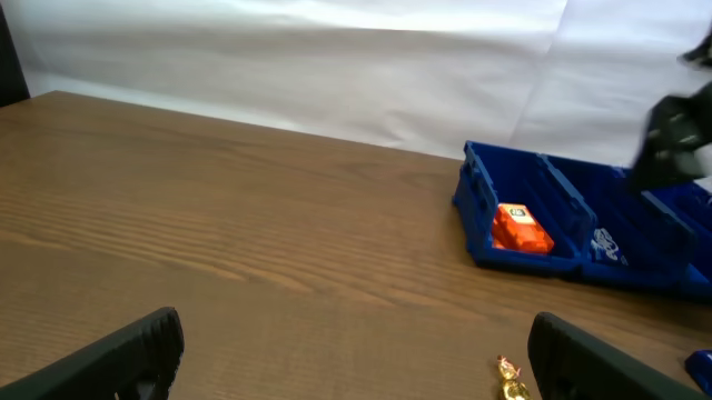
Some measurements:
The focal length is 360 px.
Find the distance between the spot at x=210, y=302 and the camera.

11.7 inches

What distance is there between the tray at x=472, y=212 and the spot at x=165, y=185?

14.4 inches

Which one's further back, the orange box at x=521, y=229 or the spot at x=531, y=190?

the spot at x=531, y=190

